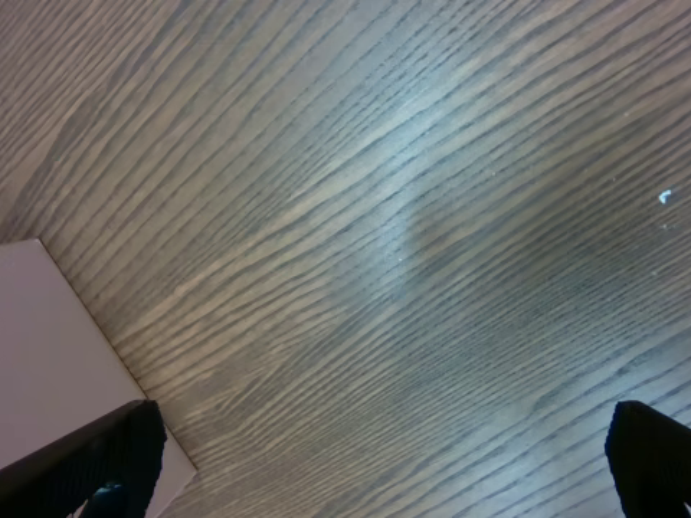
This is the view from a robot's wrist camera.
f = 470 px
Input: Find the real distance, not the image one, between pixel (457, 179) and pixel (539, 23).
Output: 8.0 cm
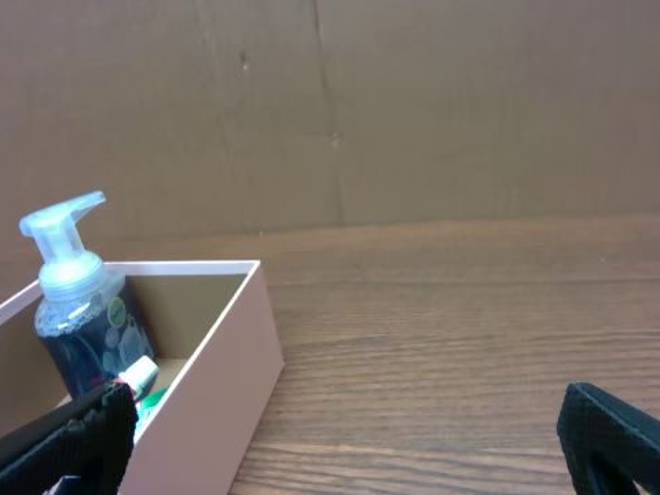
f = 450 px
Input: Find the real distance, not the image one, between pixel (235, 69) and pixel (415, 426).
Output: 47.1 cm
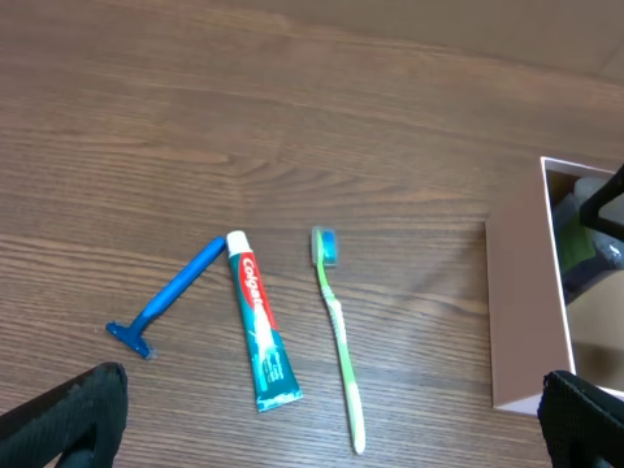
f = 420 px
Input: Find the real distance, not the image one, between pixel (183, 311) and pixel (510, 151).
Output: 39.4 cm
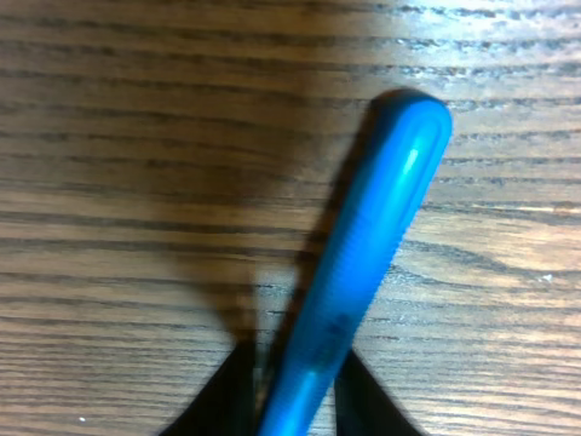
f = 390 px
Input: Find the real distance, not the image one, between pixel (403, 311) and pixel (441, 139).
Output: 4.2 cm
